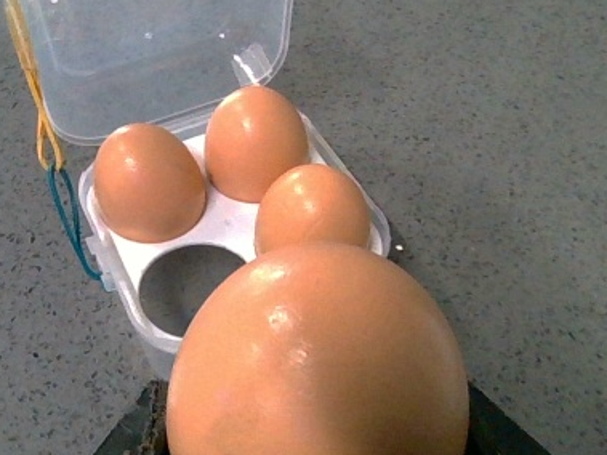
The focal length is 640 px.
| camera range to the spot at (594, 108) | 14 inches |
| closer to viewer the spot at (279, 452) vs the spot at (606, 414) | the spot at (279, 452) |
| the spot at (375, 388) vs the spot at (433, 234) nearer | the spot at (375, 388) |
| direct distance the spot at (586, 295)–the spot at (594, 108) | 5 inches |
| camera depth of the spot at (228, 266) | 9 inches |
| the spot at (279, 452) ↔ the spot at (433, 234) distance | 9 inches |
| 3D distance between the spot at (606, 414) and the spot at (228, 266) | 6 inches |
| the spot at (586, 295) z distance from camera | 11 inches |
